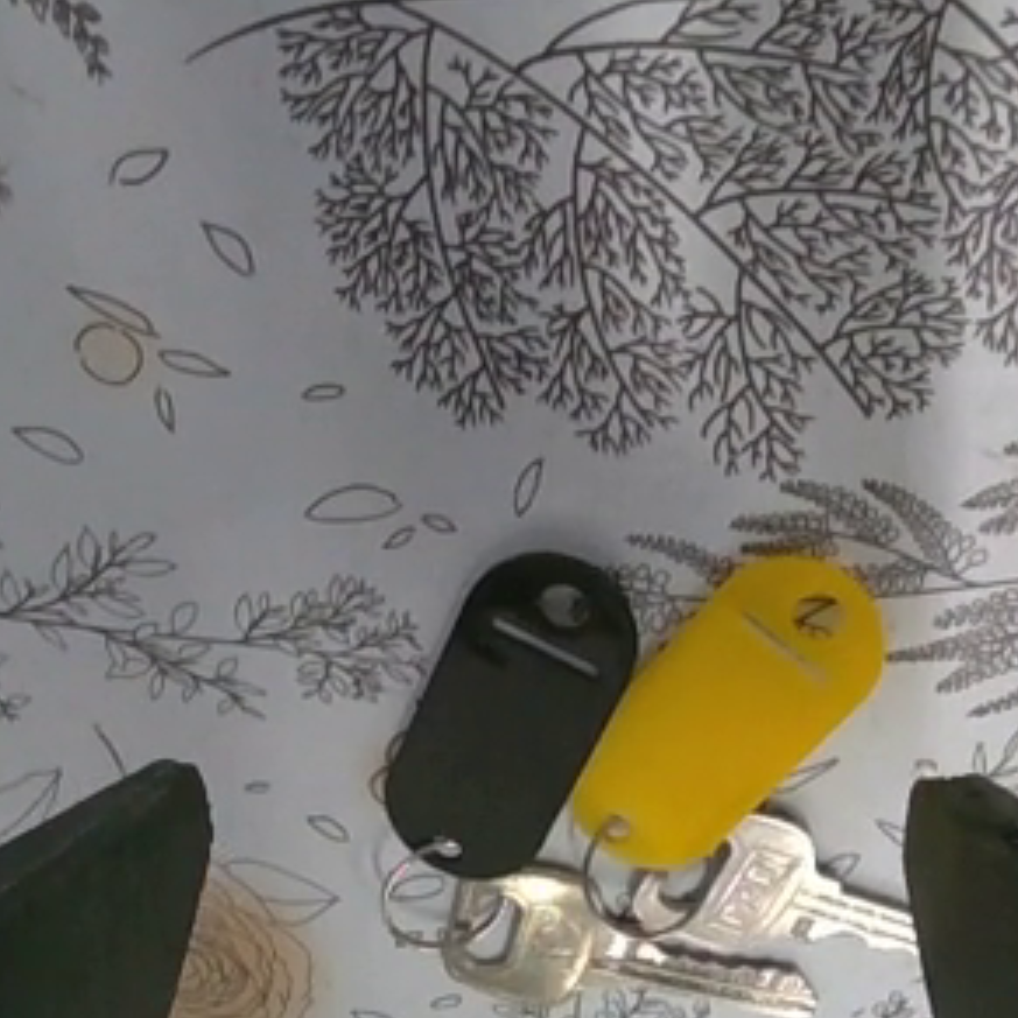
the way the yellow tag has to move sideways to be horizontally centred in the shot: left.
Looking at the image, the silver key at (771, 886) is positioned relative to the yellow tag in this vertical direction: down.
